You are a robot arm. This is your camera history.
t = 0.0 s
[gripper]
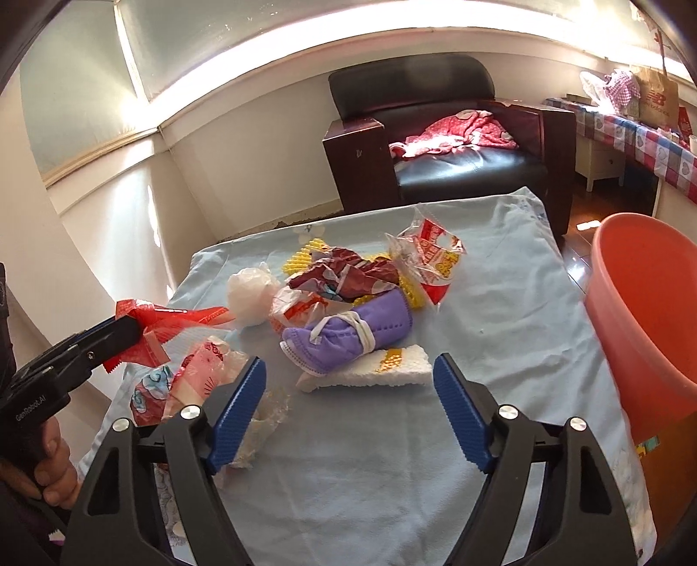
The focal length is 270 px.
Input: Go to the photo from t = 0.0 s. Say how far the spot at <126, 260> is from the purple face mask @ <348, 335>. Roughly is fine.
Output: Around 123 centimeters.
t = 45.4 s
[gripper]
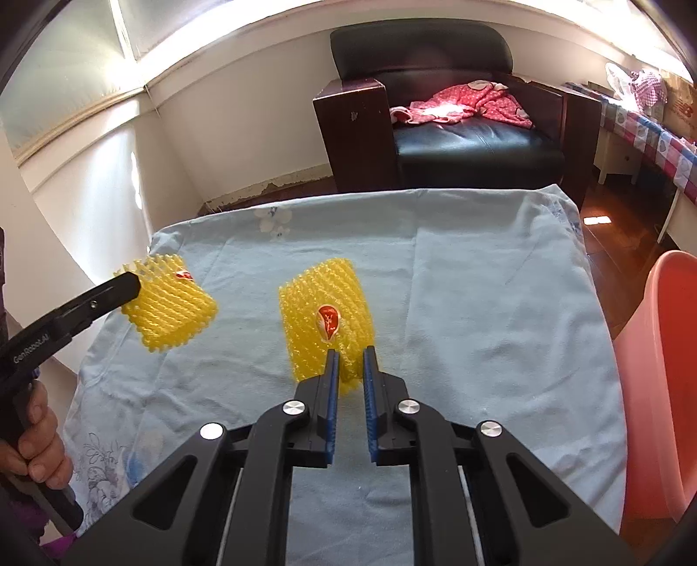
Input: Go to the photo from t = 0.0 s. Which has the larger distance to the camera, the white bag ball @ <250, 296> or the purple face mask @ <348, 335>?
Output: The white bag ball.
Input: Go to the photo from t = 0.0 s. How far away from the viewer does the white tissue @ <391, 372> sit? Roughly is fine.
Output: Around 17 centimeters.
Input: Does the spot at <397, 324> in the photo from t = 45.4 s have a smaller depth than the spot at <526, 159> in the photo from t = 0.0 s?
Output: Yep.
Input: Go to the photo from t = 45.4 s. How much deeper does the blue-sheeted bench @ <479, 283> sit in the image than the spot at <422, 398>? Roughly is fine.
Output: Around 4 centimeters.
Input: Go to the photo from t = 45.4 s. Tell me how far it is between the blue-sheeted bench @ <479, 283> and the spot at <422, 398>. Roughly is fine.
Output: Around 9 centimeters.
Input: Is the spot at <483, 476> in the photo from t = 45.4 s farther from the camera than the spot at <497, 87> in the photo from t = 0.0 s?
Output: Nope.
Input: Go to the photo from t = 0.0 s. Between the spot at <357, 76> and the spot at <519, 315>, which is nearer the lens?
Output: The spot at <519, 315>.
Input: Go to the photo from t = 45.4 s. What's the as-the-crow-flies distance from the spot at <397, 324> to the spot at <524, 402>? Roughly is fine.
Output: Around 10 centimeters.
